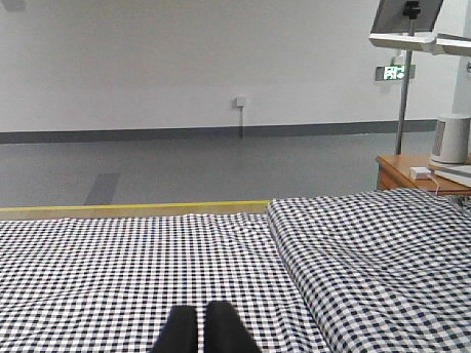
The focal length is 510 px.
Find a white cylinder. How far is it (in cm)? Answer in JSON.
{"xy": [453, 125], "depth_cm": 181.3}
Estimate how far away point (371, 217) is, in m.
1.226
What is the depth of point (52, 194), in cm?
321.0
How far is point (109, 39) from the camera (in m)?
4.160
